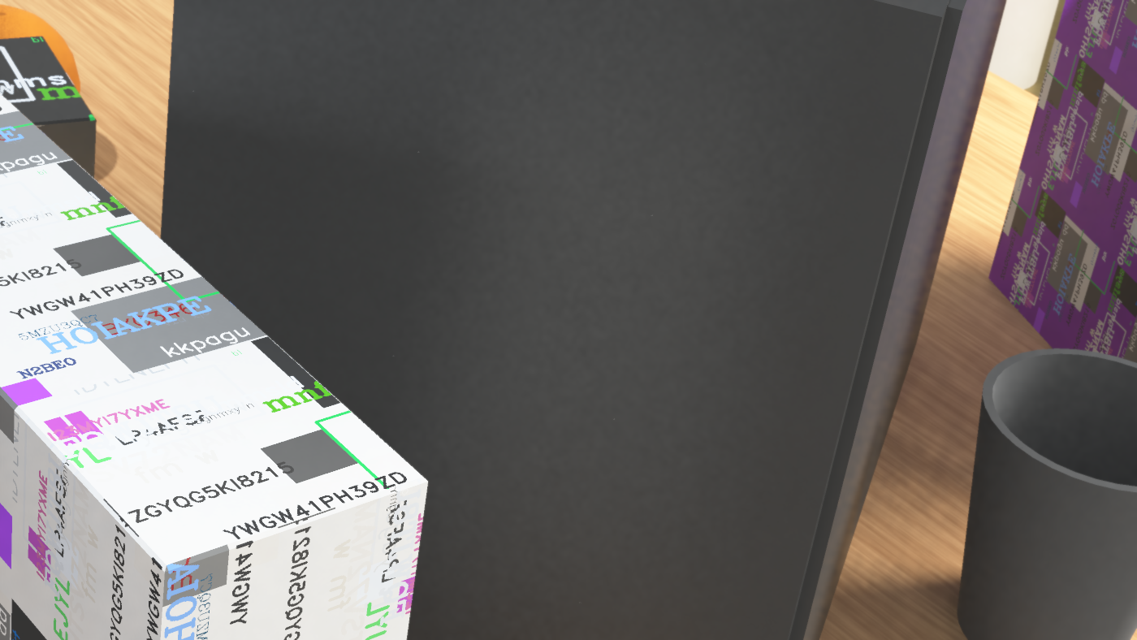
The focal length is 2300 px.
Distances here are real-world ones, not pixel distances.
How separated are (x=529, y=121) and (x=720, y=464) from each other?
9.7cm

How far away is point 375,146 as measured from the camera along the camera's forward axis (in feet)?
1.78

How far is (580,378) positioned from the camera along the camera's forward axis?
559 mm

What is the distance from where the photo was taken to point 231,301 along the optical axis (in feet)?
1.90

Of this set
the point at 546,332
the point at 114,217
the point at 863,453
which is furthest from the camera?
the point at 863,453

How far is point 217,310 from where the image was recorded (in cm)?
49.5

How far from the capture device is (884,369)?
2.053 ft

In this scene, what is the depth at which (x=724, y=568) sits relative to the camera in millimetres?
573

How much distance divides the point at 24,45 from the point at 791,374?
0.37 m

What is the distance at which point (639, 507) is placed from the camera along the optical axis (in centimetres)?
57.2

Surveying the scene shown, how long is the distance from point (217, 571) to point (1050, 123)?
520 millimetres

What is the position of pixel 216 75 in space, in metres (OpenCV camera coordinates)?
(-0.084, -0.058, 0.547)

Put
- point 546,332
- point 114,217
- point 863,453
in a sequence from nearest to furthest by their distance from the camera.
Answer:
1. point 114,217
2. point 546,332
3. point 863,453

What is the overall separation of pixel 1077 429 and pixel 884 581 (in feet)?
0.26

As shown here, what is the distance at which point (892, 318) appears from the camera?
1.898 feet

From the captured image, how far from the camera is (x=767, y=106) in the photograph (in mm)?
510

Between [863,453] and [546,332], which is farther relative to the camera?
[863,453]

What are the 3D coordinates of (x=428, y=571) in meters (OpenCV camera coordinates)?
(-0.037, 0.066, 0.601)

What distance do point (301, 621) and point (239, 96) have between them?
0.495 ft

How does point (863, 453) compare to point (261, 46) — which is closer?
point (261, 46)

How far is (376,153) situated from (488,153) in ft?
0.09

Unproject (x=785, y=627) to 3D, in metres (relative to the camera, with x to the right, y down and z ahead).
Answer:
(0.054, 0.077, 0.577)

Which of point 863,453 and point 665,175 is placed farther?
point 863,453
